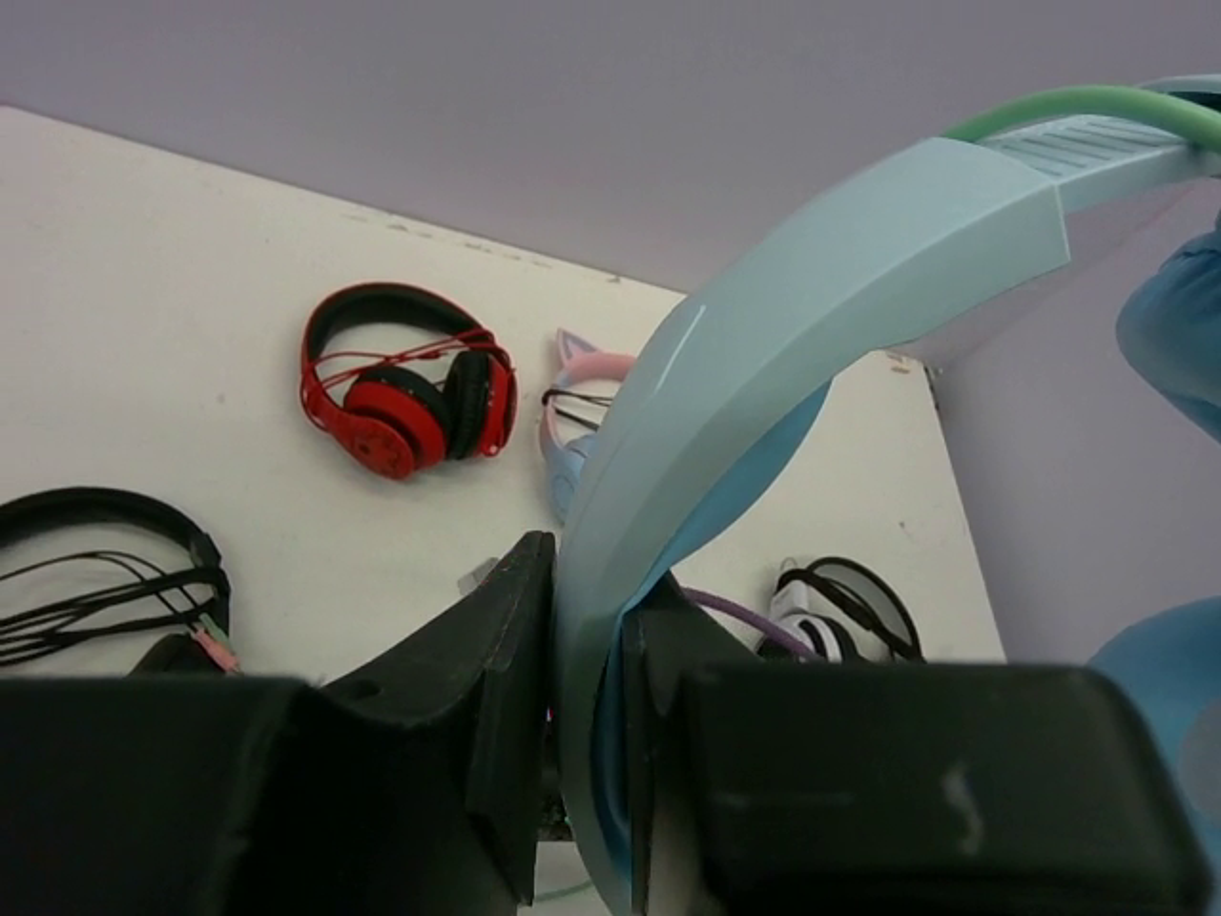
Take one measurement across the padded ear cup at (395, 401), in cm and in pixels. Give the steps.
True span ≈ 7.7 cm
Endpoints: (361, 374), (445, 441)
Span in the image = √((445 − 361)² + (441 − 374)²) = 107 px
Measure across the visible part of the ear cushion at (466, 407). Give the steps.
True span ≈ 8.2 cm
Endpoints: (466, 352), (466, 457)
Span in the image = 457 − 352 = 105 px
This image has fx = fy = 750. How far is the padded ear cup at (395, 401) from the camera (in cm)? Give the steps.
Distance from the camera = focal length × true span ÷ span in the image = 750 × 7.7 ÷ 107 = 54.0 cm
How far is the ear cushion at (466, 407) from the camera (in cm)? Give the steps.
Distance from the camera = focal length × true span ÷ span in the image = 750 × 8.2 ÷ 105 = 58.6 cm
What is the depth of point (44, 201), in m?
0.581
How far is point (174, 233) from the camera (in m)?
0.615
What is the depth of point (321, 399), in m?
0.550
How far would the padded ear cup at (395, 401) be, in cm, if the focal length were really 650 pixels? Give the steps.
Distance from the camera = focal length × true span ÷ span in the image = 650 × 7.7 ÷ 107 = 46.8 cm
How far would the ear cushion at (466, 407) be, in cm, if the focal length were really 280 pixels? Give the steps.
Distance from the camera = focal length × true span ÷ span in the image = 280 × 8.2 ÷ 105 = 21.9 cm
